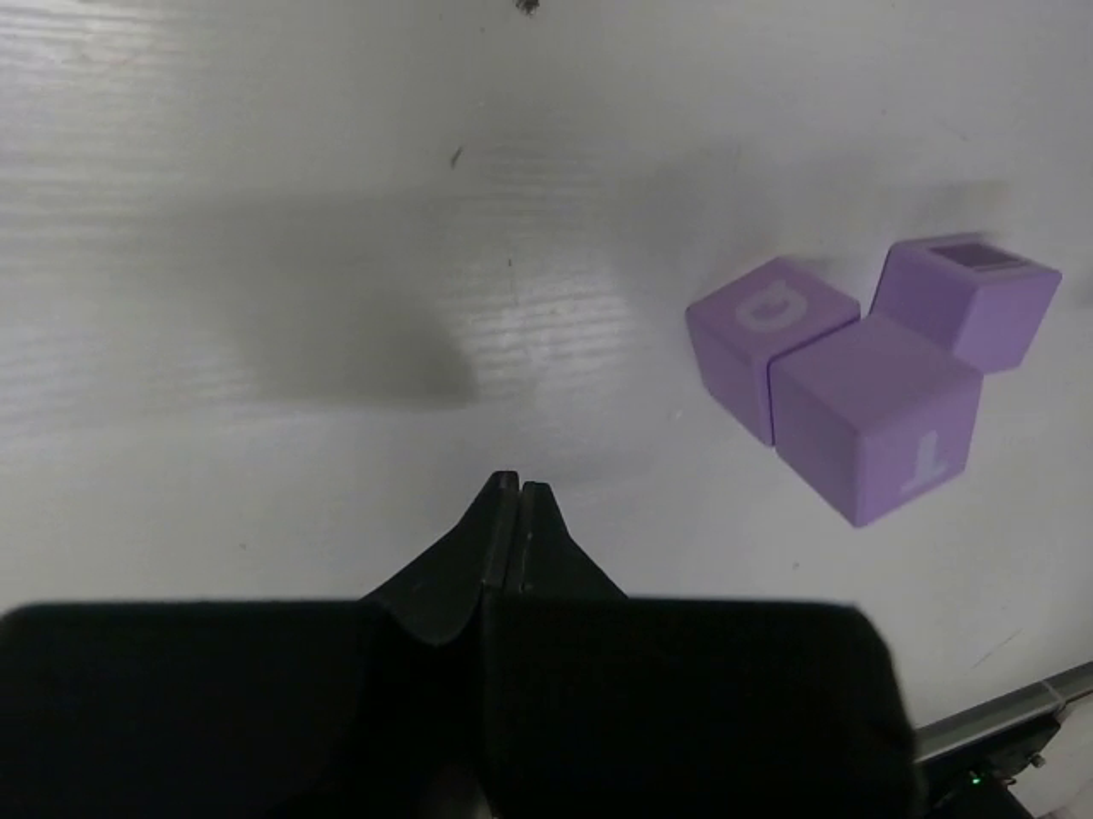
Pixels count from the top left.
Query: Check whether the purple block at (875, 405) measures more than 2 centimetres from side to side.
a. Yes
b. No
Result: a
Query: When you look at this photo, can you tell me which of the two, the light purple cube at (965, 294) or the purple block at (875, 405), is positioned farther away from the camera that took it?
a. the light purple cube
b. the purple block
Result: a
